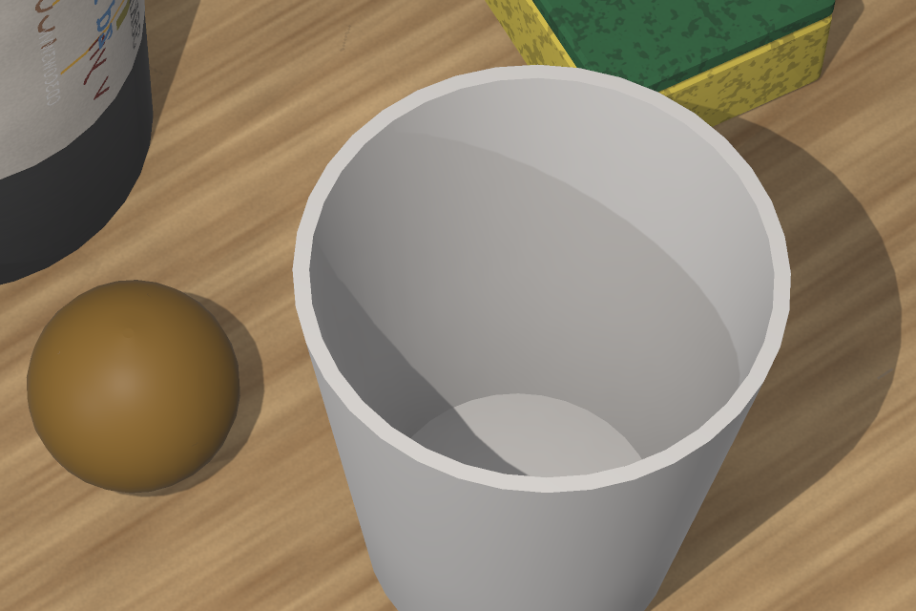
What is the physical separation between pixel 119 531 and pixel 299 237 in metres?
0.107

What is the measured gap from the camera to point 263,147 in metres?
0.793

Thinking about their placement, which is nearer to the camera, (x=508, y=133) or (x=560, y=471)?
(x=508, y=133)

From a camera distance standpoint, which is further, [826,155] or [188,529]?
[826,155]

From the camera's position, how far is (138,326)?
72.0 centimetres

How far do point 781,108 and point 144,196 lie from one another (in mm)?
140

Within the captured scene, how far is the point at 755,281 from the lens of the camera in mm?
675

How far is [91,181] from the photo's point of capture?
76.3cm

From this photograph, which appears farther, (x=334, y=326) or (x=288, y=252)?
(x=288, y=252)

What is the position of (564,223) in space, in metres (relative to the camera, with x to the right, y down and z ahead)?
(0.021, -0.016, 0.715)

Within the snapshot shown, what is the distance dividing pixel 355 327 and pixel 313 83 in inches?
4.40

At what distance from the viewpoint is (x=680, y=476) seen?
65.4cm

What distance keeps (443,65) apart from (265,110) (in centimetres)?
4.1

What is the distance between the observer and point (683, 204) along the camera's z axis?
27.29 inches

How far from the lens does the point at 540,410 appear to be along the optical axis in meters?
0.757

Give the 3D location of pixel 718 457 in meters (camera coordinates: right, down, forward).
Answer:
(0.047, 0.028, 0.667)

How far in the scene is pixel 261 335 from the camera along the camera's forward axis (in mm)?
769
